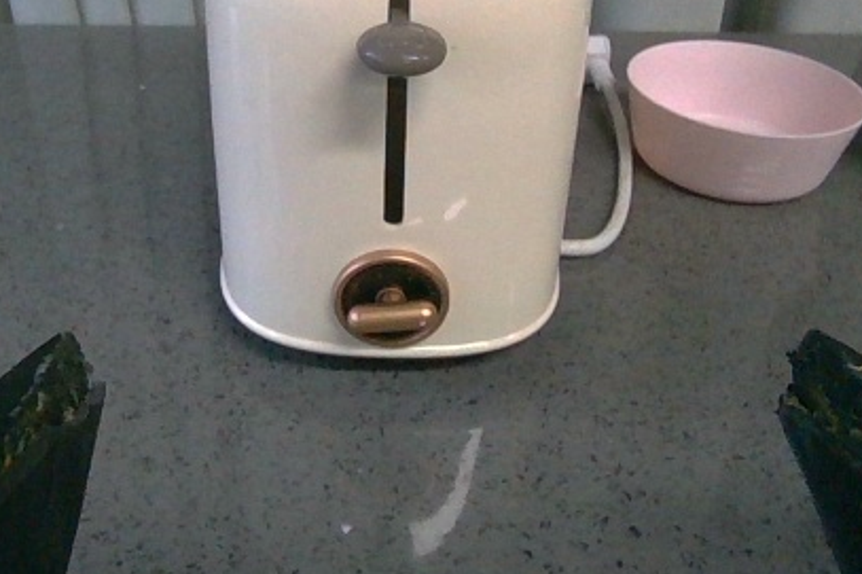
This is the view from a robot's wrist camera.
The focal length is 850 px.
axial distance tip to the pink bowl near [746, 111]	36 centimeters.
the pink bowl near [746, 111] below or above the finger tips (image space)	Above.
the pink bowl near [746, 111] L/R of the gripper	Right.
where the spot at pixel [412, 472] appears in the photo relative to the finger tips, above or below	Below.
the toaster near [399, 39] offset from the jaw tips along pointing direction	13 centimeters.
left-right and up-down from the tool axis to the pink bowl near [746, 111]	Right: 22 centimeters, then down: 14 centimeters.
